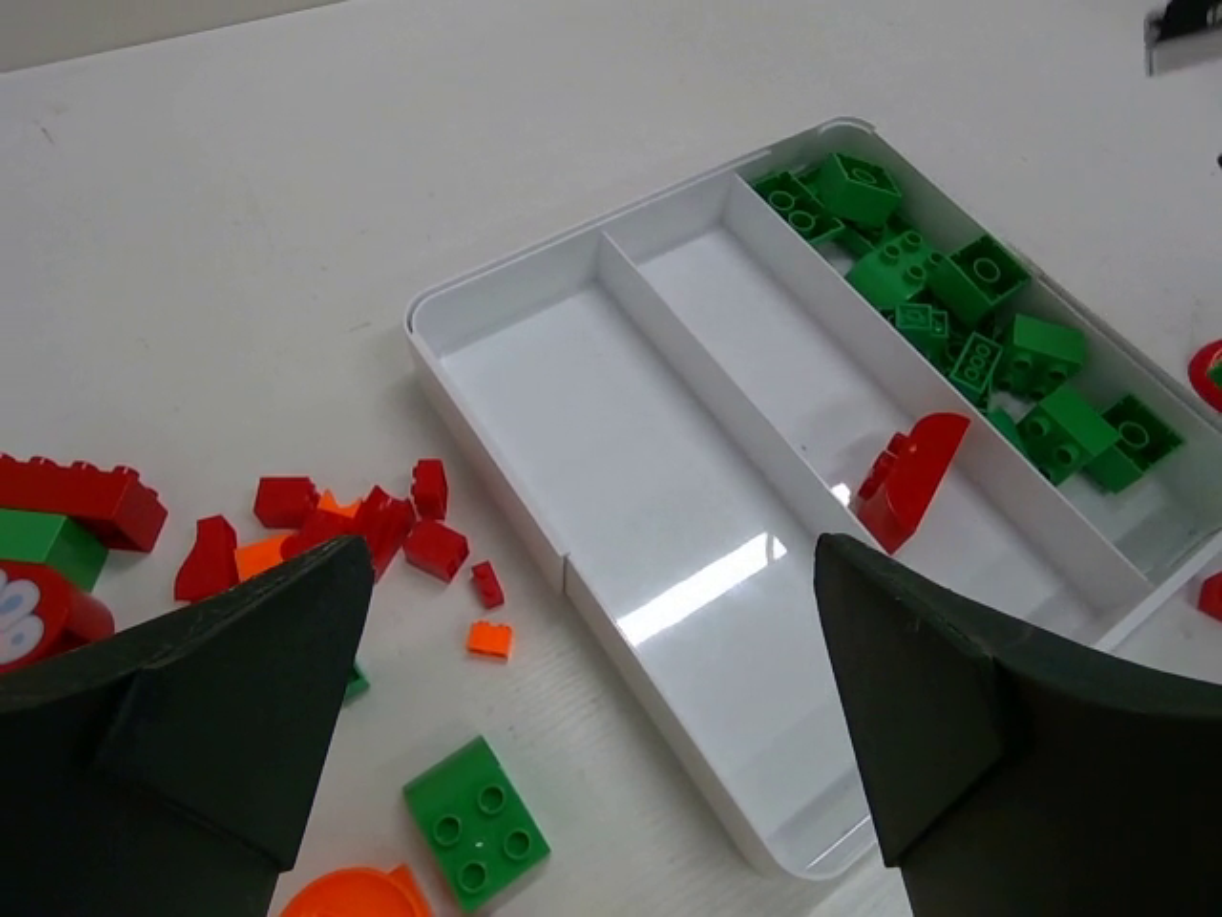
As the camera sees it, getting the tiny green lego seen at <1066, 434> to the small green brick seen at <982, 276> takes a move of 15 millimetres to the left, 78 millimetres up and 42 millimetres forward.
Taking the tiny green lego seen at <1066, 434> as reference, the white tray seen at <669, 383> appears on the left side in the photo.
